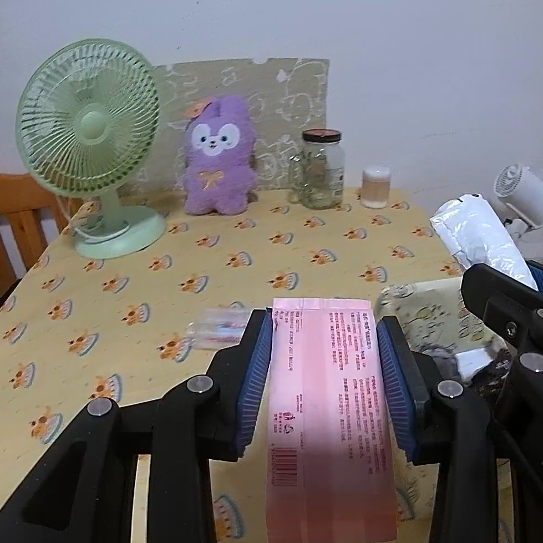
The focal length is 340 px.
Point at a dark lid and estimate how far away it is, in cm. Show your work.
Position in the image: (321, 136)
Opposite edges: (302, 135), (341, 135)
Apparent size = 341 - 302 = 39 px
Actual size ≈ 7.1 cm
Distance = focal length · actual size / apparent size = 340 · 7.1 / 39 = 61.9 cm
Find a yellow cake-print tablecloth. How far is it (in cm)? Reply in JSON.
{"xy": [229, 267], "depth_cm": 45.8}
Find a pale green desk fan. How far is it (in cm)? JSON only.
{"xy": [89, 134], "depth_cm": 34.5}
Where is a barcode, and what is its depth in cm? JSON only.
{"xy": [284, 467], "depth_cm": 8.4}
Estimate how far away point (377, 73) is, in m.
0.668
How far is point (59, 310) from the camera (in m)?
0.339
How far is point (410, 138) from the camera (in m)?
0.749
